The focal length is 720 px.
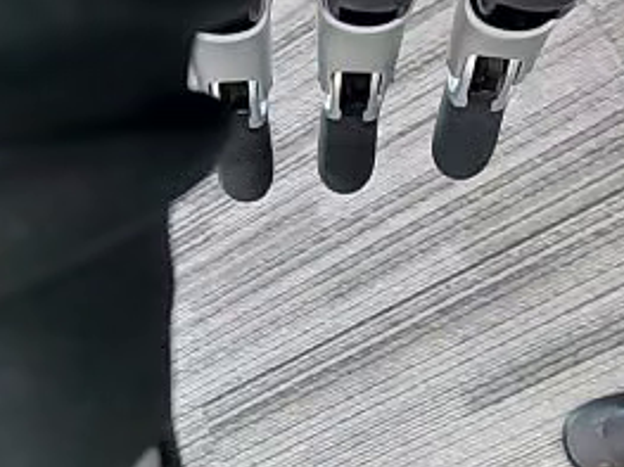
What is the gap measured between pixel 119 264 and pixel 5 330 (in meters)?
0.010

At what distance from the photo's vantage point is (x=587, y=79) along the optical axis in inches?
23.09

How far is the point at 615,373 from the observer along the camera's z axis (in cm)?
55.6

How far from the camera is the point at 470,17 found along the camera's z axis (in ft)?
0.459

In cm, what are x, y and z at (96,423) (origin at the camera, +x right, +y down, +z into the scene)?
(-1.9, 1.7, 6.2)

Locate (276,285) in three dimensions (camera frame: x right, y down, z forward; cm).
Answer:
(-3.3, 4.8, 65.7)

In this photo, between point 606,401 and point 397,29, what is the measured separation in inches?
18.89

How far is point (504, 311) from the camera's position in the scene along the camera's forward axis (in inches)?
23.13

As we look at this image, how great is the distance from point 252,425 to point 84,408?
61.1cm

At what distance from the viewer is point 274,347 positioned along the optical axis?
652 millimetres

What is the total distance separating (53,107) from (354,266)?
1.934ft

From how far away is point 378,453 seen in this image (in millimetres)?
613

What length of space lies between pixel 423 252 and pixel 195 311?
0.225 metres

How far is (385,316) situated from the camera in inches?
24.46

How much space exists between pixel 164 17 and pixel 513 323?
567 millimetres

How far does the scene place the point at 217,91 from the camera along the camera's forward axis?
0.148m

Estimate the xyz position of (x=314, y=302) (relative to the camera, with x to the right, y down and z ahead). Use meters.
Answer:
(0.001, 0.062, 0.644)

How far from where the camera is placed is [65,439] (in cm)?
6.0
